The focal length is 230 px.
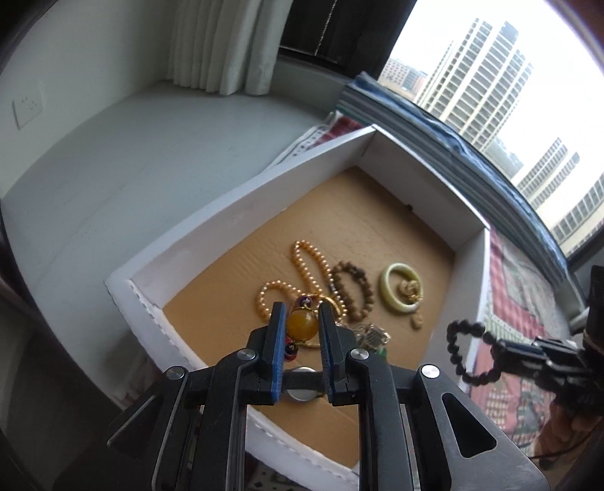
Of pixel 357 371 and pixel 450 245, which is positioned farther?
pixel 450 245

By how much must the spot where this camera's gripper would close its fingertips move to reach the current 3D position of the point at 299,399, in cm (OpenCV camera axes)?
(0.0, 12.0, 7.8)

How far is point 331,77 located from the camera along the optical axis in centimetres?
53.2

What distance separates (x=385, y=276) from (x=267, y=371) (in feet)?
0.916

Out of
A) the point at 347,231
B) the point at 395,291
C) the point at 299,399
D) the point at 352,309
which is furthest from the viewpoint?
the point at 347,231

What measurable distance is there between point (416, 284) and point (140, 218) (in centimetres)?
42.7

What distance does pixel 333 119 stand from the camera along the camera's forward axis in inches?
20.46

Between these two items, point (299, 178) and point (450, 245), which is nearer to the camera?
point (299, 178)

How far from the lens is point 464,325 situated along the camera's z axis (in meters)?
0.236

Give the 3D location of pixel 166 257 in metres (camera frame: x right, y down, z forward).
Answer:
(-0.113, 0.006, 0.175)

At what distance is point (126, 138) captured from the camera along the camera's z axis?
36.1cm

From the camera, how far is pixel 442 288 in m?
0.361

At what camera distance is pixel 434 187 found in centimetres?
38.6

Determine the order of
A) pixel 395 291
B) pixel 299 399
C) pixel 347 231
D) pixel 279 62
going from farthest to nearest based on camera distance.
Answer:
pixel 279 62 → pixel 347 231 → pixel 395 291 → pixel 299 399

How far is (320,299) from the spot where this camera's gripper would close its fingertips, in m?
0.153

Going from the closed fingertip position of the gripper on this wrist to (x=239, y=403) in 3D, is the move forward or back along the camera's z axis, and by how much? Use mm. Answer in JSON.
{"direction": "back", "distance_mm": 72}

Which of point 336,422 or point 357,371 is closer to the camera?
point 357,371

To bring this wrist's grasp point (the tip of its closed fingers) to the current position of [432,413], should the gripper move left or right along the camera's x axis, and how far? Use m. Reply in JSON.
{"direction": "right", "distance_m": 0.038}

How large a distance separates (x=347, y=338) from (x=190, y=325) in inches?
7.89

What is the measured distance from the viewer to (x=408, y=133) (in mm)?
541

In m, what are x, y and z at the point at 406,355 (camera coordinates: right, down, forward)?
(0.147, 0.145, 0.275)

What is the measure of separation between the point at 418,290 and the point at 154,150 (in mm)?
532

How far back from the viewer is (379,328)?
279 mm

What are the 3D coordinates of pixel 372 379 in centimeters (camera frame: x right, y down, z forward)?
(2.4, 4.3, 6.6)

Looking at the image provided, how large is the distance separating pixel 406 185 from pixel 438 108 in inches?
17.54

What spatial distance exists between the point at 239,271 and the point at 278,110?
48.4cm

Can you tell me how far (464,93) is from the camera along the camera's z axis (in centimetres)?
48.7
